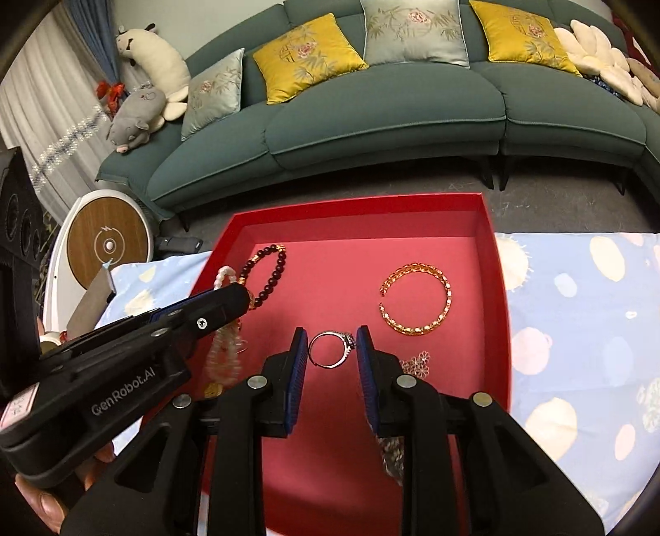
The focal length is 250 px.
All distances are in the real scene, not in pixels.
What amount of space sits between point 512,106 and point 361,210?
62.2cm

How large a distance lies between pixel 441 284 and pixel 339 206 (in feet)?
0.35

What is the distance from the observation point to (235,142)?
72.7cm

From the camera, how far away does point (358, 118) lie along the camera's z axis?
576 mm

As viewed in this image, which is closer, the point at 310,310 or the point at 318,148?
the point at 310,310

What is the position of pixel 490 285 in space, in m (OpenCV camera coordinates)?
(0.107, 0.012, 0.146)

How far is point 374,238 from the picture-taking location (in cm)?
23.2

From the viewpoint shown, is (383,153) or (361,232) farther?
(383,153)

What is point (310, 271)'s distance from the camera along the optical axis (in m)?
0.23

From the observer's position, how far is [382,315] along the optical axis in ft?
0.61

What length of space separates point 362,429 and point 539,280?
174mm

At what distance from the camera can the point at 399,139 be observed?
58.5 centimetres

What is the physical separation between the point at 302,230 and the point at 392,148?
0.51 m

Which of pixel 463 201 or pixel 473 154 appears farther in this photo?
pixel 473 154

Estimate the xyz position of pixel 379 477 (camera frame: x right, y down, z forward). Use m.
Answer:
(0.031, 0.131, 0.116)

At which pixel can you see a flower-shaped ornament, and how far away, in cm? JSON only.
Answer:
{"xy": [419, 363], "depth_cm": 15.5}

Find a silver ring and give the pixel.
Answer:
(332,349)

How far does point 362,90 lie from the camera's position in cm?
59.9

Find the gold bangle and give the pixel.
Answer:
[417,305]

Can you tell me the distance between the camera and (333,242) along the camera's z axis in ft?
0.81
